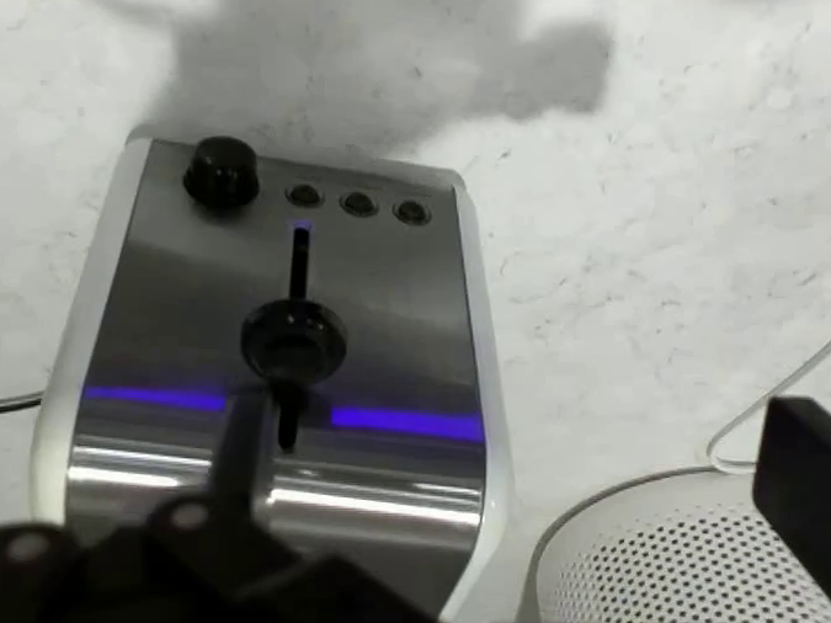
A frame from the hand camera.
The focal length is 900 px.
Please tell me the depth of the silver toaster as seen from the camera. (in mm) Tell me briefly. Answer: I'd estimate 283 mm.
